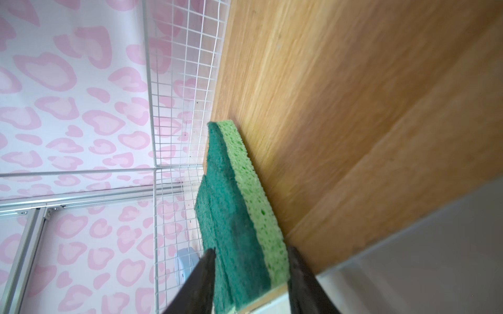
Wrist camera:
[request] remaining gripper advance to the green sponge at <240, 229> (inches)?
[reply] 0.6 in
